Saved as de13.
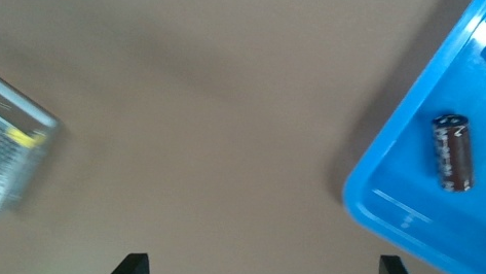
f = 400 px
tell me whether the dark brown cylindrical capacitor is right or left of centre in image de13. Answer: right
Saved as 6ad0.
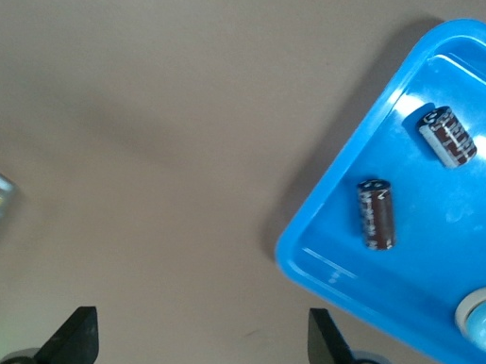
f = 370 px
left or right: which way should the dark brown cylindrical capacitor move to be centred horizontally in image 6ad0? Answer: left
